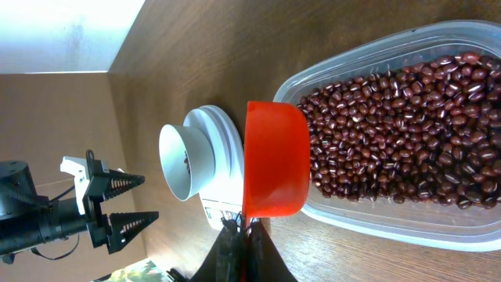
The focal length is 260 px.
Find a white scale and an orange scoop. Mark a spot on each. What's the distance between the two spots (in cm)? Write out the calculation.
White scale: pixel (221, 195), depth ≈ 41.9 cm
Orange scoop: pixel (277, 135), depth ≈ 10.5 cm
Difference across the image ≈ 10.8 cm
Depth difference = 41.9 − 10.5 = 31.4 cm
Distance = √(difference across the image² + depth difference²) = √(10.8² + 31.4²) = 33.2 cm
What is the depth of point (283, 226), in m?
0.344
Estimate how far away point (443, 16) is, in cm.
17.4
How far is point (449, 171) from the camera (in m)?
0.153
